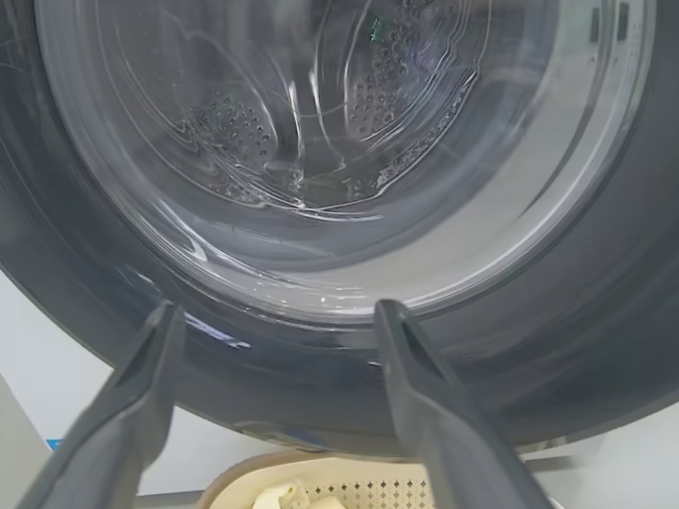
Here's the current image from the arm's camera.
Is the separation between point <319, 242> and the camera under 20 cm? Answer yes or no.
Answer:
no
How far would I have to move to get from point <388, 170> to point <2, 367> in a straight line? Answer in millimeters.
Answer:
around 377 mm
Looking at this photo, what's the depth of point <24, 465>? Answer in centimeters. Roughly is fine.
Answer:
around 57 cm
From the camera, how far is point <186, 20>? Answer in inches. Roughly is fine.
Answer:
around 12 in
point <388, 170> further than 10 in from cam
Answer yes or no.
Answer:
yes
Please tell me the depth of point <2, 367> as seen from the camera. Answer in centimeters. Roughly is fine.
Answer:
around 40 cm
